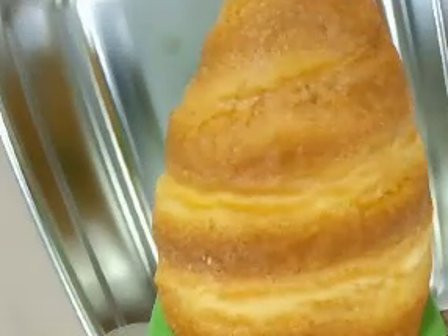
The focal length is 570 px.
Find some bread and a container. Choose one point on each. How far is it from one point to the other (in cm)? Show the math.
Bread: at (292, 219), depth ≈ 9.7 cm
Container: at (50, 46), depth ≈ 17.2 cm
Gap across the image ≈ 8.2 cm
Depth gap = 17.2 − 9.7 = 7.5 cm
Total distance = √(gap across the image² + depth gap²) = √(8.2² + 7.5²) = 11.1 cm
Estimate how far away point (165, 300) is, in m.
0.111
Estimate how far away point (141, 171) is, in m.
0.209
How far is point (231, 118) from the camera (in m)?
0.099
